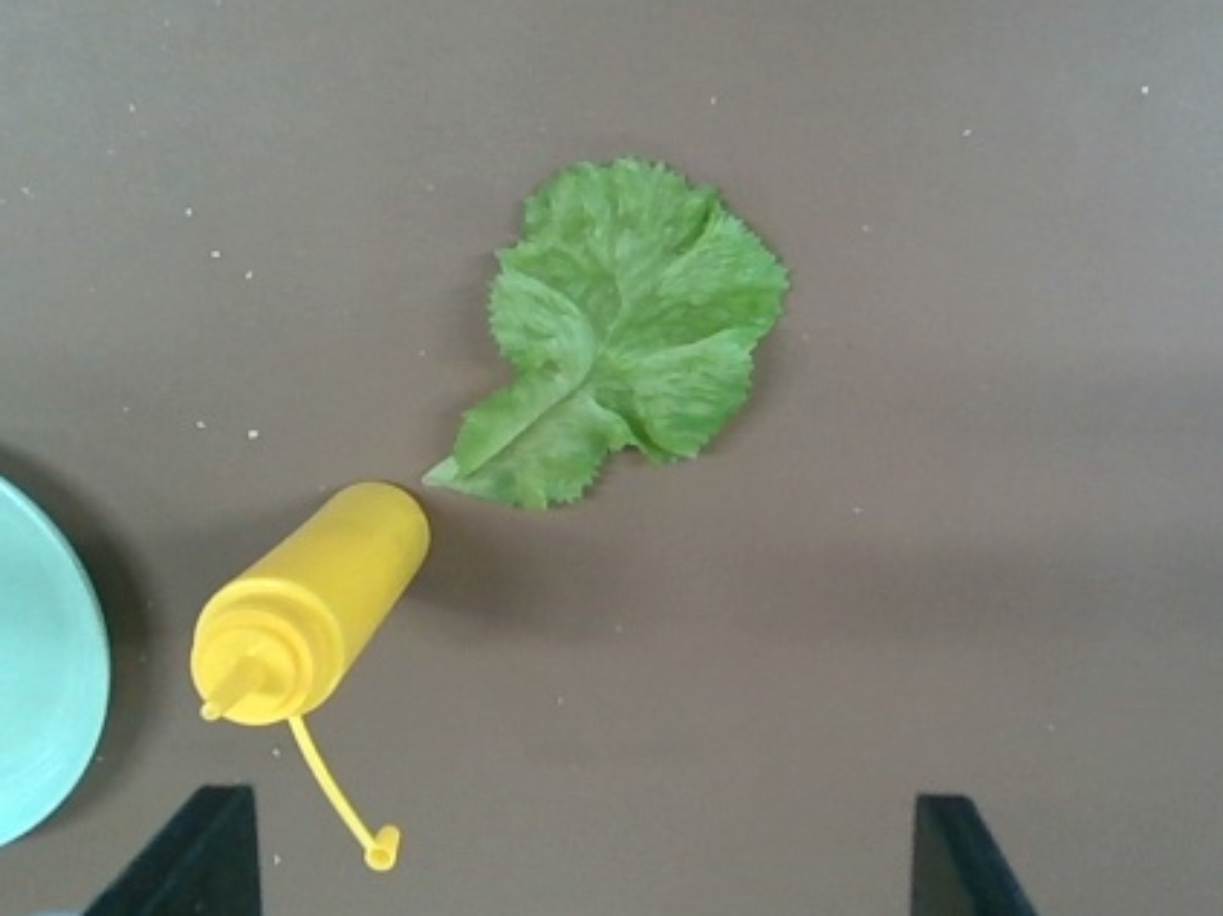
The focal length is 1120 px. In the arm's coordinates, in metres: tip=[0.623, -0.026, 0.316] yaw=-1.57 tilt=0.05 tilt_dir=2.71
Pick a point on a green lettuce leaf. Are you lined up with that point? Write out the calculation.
Green lettuce leaf: at (634, 299)
Spot straight below the gripper: (650, 440)
Gap right in the picture ≈ -0.006 m
Gap up in the picture ≈ 0.058 m
Picture right, in the arm's axes = (cos(yaw), sin(yaw)) = (cos(-1.57), sin(-1.57)) = (0.001, -1.000)
Picture up, in the arm's axes = (-sin(yaw), cos(yaw)) = (1.000, 0.001)
Move = gap right · picture right + gap up · picture up = -0.006 · (0.001, -1.000) + 0.058 · (1.000, 0.001) = (0.058, 0.006) m
Goal = tip + move = (0.623, -0.026) + (0.058, 0.006) = (0.681, -0.020) m
Distance to move = √(0.058² + 0.006²) = 0.058 m
Lined up (within 0.02 m)? 0.058 ≥ 0.02, so no
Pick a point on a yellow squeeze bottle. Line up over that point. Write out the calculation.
Yellow squeeze bottle: at (279, 637)
Spot straight below the gripper: (650, 440)
Gap right in the picture ≈ -0.110 m
Gap up in the picture ≈ -0.034 m
Picture right, in the arm's axes = (cos(yaw), sin(yaw)) = (cos(-1.57), sin(-1.57)) = (0.001, -1.000)
Picture up, in the arm's axes = (-sin(yaw), cos(yaw)) = (1.000, 0.001)
Move = gap right · picture right + gap up · picture up = -0.110 · (0.001, -1.000) + (-0.034) · (1.000, 0.001) = (-0.034, 0.110) m
Goal = tip + move = (0.623, -0.026) + (-0.034, 0.110) = (0.589, 0.084) m
Distance to move = √((-0.034)² + 0.110²) = 0.115 m
Lined up already (within 0.02 m)? 0.115 ≥ 0.02, so no
